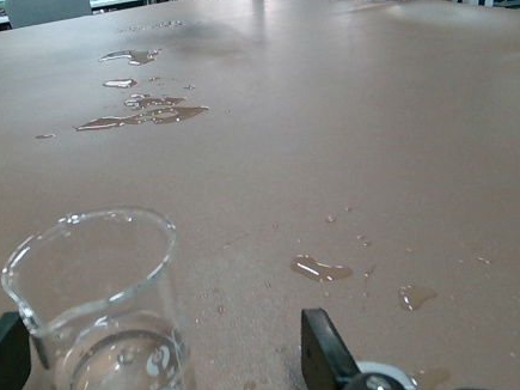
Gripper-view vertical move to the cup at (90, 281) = Up.
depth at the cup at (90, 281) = 15 centimetres.
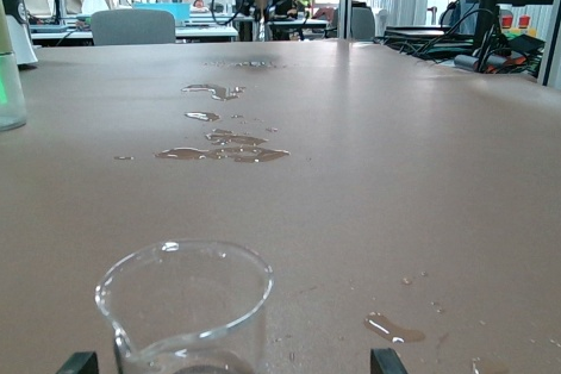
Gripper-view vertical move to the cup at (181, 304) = Up.
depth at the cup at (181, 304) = 15 centimetres.
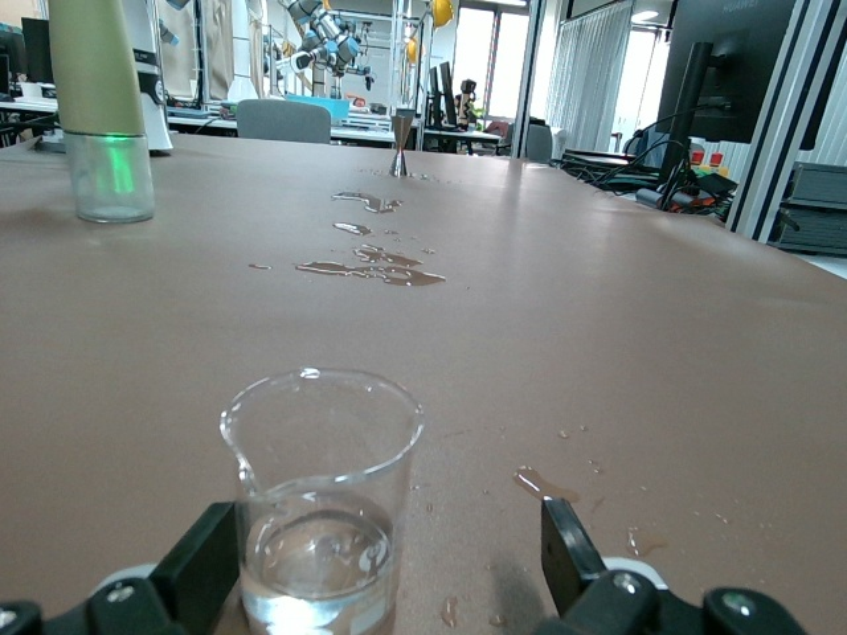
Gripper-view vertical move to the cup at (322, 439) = Up.
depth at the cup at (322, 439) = 15 centimetres.
